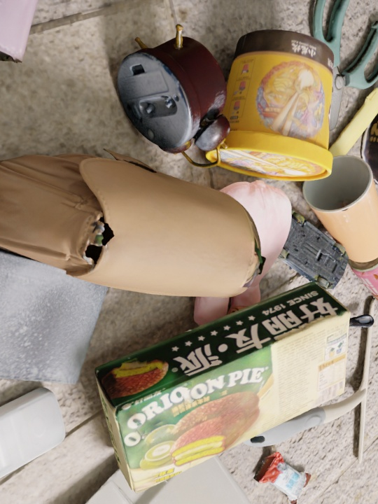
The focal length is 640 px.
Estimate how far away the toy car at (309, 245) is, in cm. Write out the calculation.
Edges: (288, 234), (343, 274)
Real span ≈ 7.8 cm
Span in pixels = √((343 − 288)² + (274 − 234)²) = 68 px
Depth = focal length × real span / span in pixels = 640 × 7.8 / 68 = 73.4 cm
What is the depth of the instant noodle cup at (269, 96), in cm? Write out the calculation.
Edges: (276, 29), (276, 180)
Real span ≈ 14.2 cm
Span in pixels = 180 − 29 = 151 px
Depth = focal length × real span / span in pixels = 640 × 14.2 / 151 = 60.2 cm
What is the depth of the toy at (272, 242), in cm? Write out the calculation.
Edges: (257, 180), (224, 316)
Real span ≈ 14.0 cm
Span in pixels = √((257 − 224)² + (316 − 180)²) = 140 px
Depth = focal length × real span / span in pixels = 640 × 14.0 / 140 = 64.0 cm
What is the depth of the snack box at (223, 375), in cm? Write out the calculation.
Edges: (108, 431), (348, 335)
Real span ≈ 24.6 cm
Span in pixels = √((348 − 108)² + (431 − 335)²) = 258 px
Depth = focal length × real span / span in pixels = 640 × 24.6 / 258 = 61.0 cm
